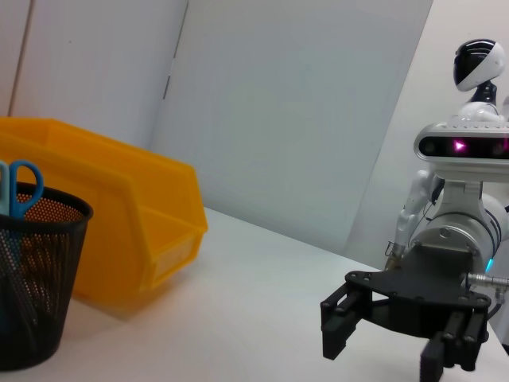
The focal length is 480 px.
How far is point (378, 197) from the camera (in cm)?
263.1
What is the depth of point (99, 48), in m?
0.632
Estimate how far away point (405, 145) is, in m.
2.562
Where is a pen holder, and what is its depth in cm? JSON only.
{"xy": [33, 286], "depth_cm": 30.6}
